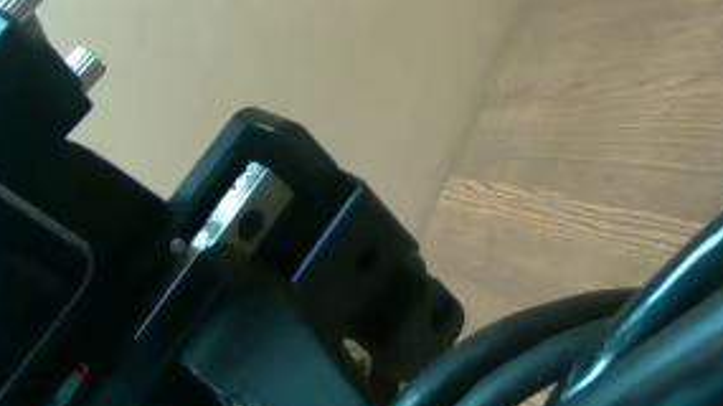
Q1. camera to the point at column 39, row 336 distance pls
[metres] Round it.
A1. 0.12 metres

Q2. Kindly provide the distance between the point at column 39, row 336 and the point at column 183, row 3. [metres] Round it.
A2. 0.85 metres

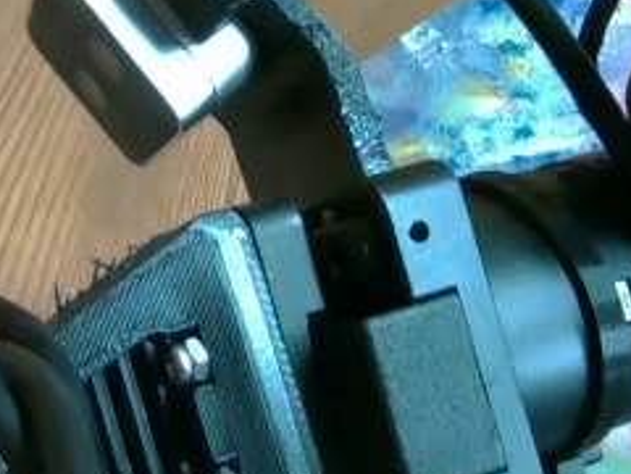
Q3. camera to the point at column 153, row 362 distance pls
[metres] Round it.
A3. 0.13 metres

Q4. Kindly provide the distance between the point at column 529, row 225 and the point at column 372, row 346. [metres] Round it.
A4. 0.06 metres

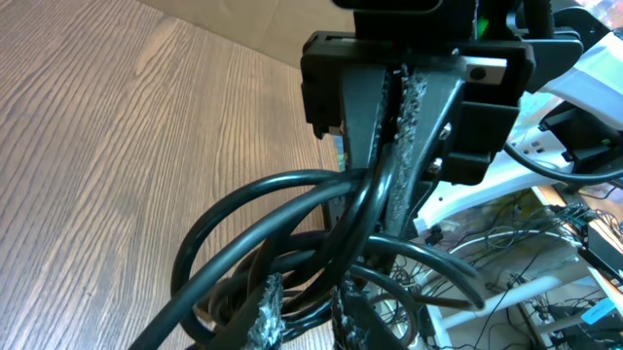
Q5. camera to the point at column 277, row 257 distance pls
[metres] Round it.
A5. 0.10 metres

Q6. Kindly provide the distance between the point at column 148, row 164 and the point at column 144, row 242. [metres] Round it.
A6. 0.13 metres

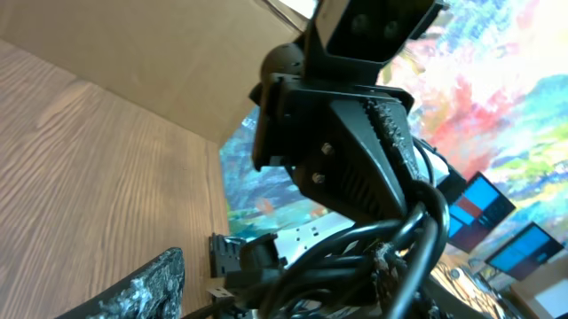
Q7. camera to the point at column 40, row 73 distance pls
[metres] Round it.
A7. 0.65 metres

Q8. Kindly provide the distance between the point at column 138, row 132 and the point at column 40, row 73. [metres] Round it.
A8. 0.24 metres

